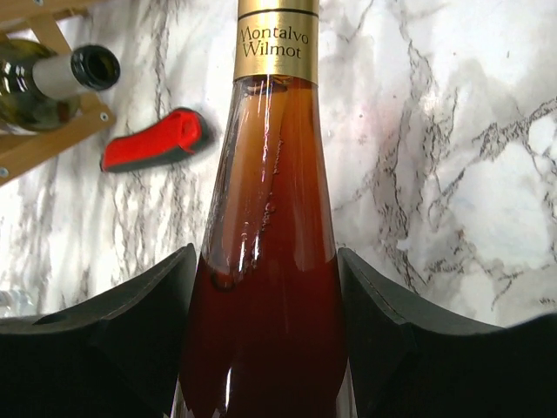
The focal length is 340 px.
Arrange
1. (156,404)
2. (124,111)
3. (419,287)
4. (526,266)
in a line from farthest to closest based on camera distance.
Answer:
1. (124,111)
2. (419,287)
3. (526,266)
4. (156,404)

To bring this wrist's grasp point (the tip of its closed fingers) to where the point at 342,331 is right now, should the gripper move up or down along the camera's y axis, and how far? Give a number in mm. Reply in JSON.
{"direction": "down", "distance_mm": 23}

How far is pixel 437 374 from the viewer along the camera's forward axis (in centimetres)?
5.7

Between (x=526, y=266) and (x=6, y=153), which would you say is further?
(x=6, y=153)

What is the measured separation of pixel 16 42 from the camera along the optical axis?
0.270m

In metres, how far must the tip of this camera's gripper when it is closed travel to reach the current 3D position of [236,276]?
0.043

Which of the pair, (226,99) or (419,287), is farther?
(226,99)

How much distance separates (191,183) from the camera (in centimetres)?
27.8

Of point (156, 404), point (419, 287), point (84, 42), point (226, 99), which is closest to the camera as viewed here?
point (156, 404)

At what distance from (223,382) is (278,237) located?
0.049m

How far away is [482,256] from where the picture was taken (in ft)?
0.530

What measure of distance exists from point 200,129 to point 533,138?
0.204 m

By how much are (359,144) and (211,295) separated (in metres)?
0.135

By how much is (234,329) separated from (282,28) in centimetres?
9.6

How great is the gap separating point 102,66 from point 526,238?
0.863 feet

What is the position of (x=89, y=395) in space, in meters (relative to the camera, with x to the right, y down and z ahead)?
(-0.039, 0.037, 0.068)

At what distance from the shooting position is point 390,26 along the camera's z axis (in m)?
0.203

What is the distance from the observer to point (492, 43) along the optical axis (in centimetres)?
17.2

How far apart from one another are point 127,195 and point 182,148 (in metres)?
0.100

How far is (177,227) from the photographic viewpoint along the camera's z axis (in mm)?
280

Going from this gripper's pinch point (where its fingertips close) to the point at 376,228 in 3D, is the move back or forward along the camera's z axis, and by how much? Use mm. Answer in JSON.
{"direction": "forward", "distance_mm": 42}

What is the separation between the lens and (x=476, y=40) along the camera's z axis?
0.176 meters

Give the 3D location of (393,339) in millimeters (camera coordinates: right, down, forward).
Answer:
(25, 28, 76)

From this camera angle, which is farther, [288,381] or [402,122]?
[402,122]

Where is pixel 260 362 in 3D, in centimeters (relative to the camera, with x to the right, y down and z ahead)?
(-0.6, 4.6, 10.5)

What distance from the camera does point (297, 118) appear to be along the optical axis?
11.1 centimetres

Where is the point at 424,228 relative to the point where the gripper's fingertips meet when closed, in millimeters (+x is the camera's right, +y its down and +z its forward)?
(81, -11, 28)
